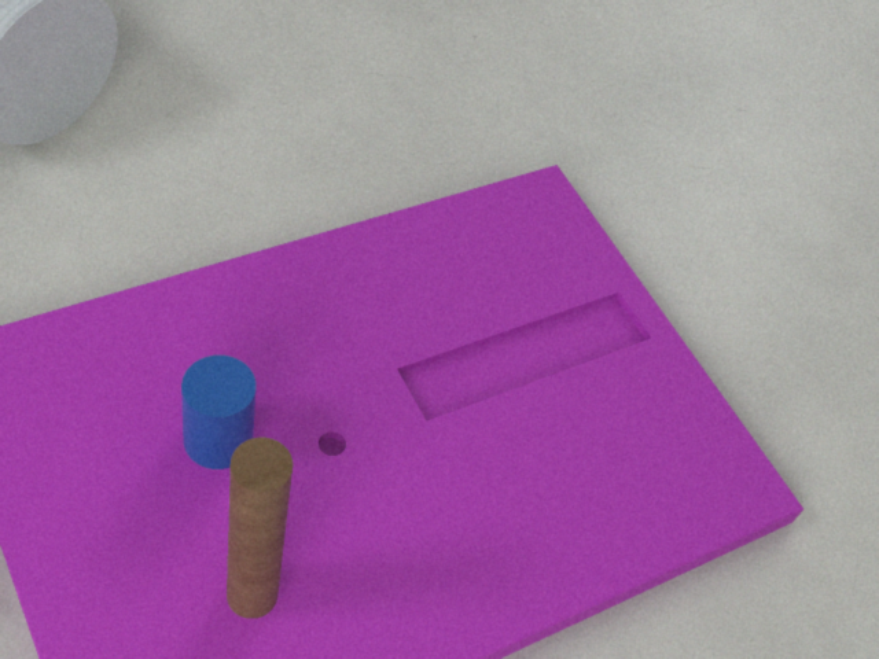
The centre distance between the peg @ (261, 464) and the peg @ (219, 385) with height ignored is 4 cm.
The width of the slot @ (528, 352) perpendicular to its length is 2 cm.
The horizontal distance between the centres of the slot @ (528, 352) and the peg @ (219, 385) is 9 cm.
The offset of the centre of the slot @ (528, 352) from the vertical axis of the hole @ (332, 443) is 6 cm.
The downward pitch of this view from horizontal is 53 deg.
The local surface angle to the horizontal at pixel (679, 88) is 0 deg.
